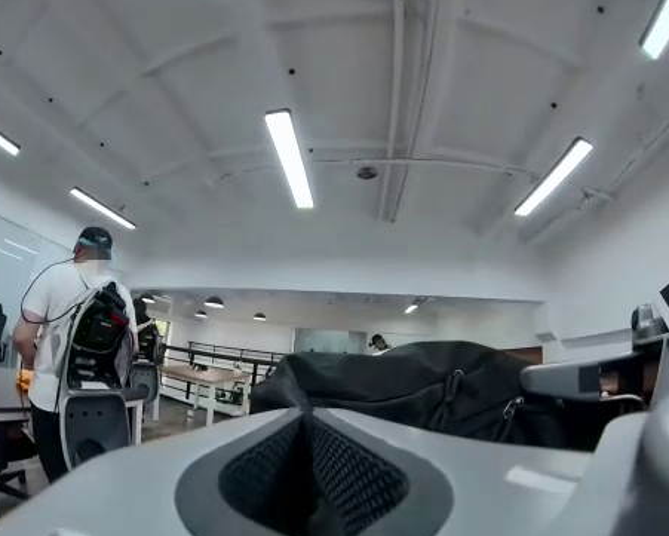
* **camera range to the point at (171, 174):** 299.9 cm.
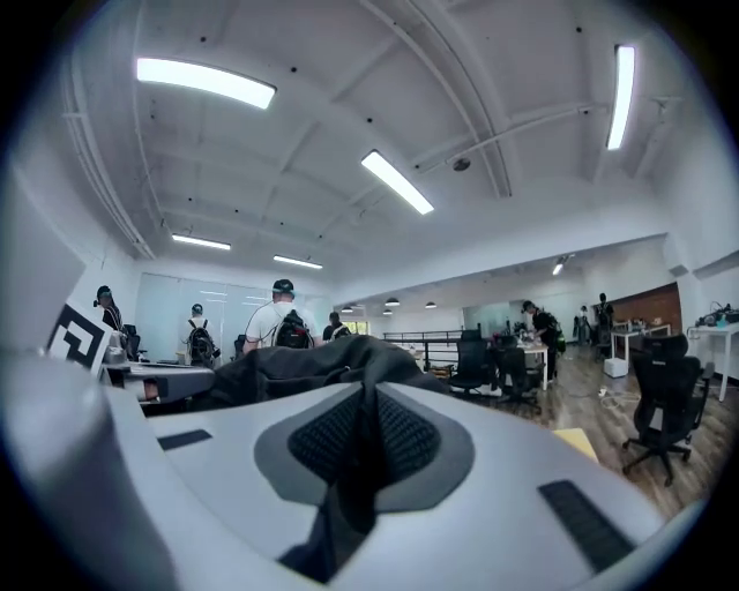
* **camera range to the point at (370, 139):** 183.5 cm.
